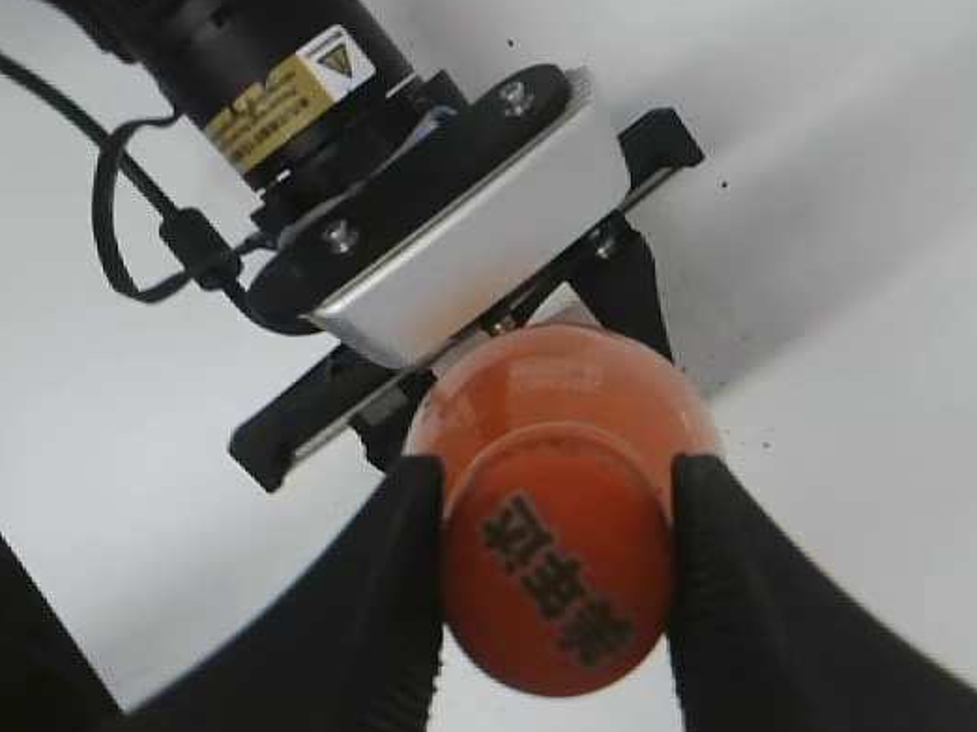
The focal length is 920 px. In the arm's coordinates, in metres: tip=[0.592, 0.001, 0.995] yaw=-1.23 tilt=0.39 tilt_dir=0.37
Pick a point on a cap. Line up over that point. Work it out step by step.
Cap: pixel (560, 594)
Going straight down, the gripper lands at: (560, 526)
Offset right in the image ≈ 0.000 m
Offset up in the image ≈ -0.004 m
Image right, in the arm's axes = (cos(yaw), sin(yaw)) = (cos(-1.23), sin(-1.23)) = (0.334, -0.942)
Image up, in the arm's axes = (-sin(yaw), cos(yaw)) = (0.942, 0.334)
Move = offset right × image right + offset up × image up = 0.000 × (0.334, -0.942) + (-0.004) × (0.942, 0.334) = (-0.004, -0.001) m
Goal = tip + move = (0.592, 0.001) + (-0.004, -0.001) = (0.588, 0.000) m
Distance to move = √((-0.004)² + (-0.001)²) = 0.004 m
Lined up before the move (within 0.02 m)? 0.004 < 0.02, so yes
